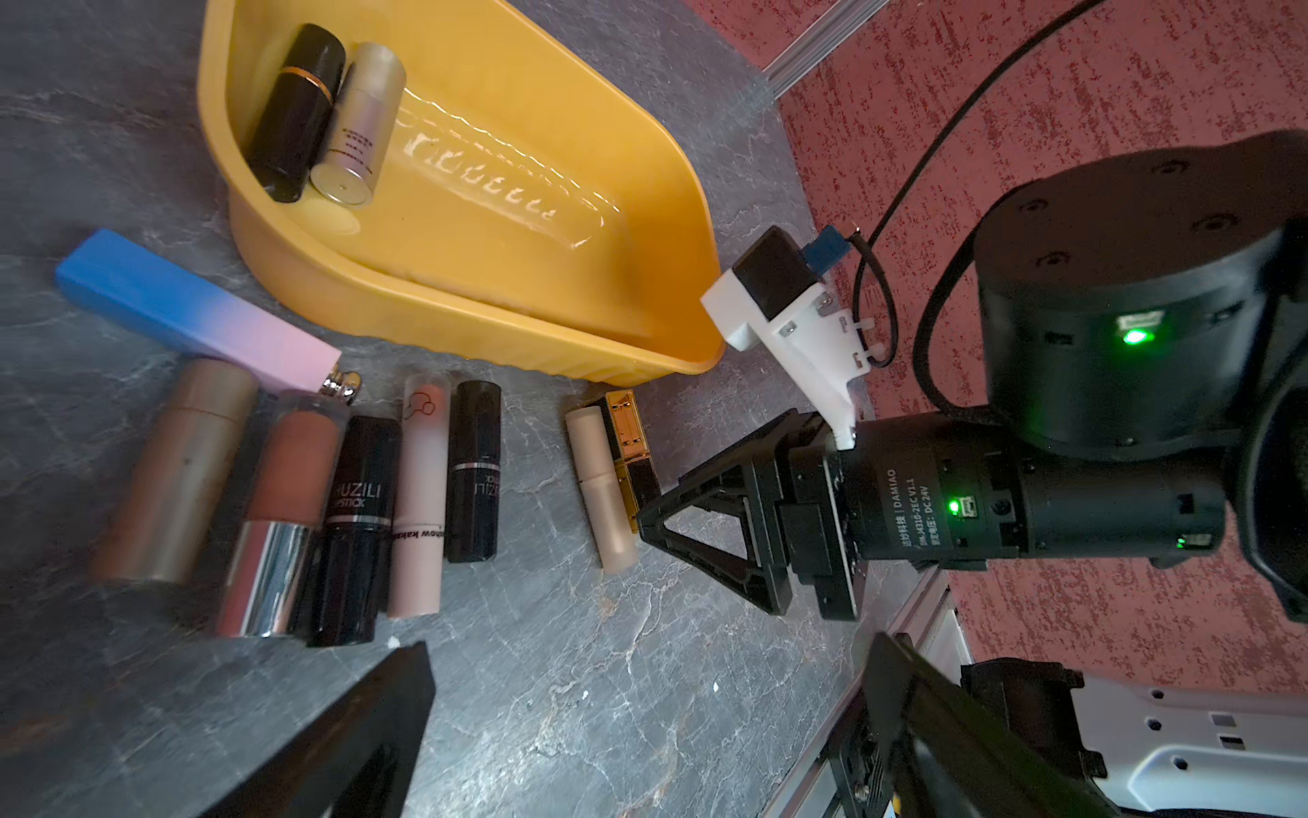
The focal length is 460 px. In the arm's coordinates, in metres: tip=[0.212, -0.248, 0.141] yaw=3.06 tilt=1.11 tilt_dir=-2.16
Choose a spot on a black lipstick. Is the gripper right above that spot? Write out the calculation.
Black lipstick: pixel (293, 120)
Spot straight below the gripper: (413, 650)
Offset right in the picture ≈ -0.092 m
Offset up in the picture ≈ 0.182 m
Picture right, in the arm's axes = (cos(yaw), sin(yaw)) = (cos(3.06), sin(3.06)) = (-0.997, 0.082)
Picture up, in the arm's axes = (-sin(yaw), cos(yaw)) = (-0.082, -0.997)
Move = offset right × picture right + offset up × picture up = -0.092 × (-0.997, 0.082) + 0.182 × (-0.082, -0.997) = (0.077, -0.189) m
Target = tip + move = (0.212, -0.248) + (0.077, -0.189) = (0.289, -0.437) m
Distance to move = √(0.077² + (-0.189)²) = 0.204 m
Lined up (within 0.02 m)? 0.204 ≥ 0.02, so no
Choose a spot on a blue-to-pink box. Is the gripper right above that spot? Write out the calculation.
Blue-to-pink box: pixel (191, 312)
Spot straight below the gripper: (413, 650)
Offset right in the picture ≈ -0.095 m
Offset up in the picture ≈ 0.095 m
Picture right, in the arm's axes = (cos(yaw), sin(yaw)) = (cos(3.06), sin(3.06)) = (-0.997, 0.082)
Picture up, in the arm's axes = (-sin(yaw), cos(yaw)) = (-0.082, -0.997)
Move = offset right × picture right + offset up × picture up = -0.095 × (-0.997, 0.082) + 0.095 × (-0.082, -0.997) = (0.087, -0.103) m
Target = tip + move = (0.212, -0.248) + (0.087, -0.103) = (0.299, -0.351) m
Distance to move = √(0.087² + (-0.103)²) = 0.135 m
Lined up (within 0.02 m)? 0.135 ≥ 0.02, so no
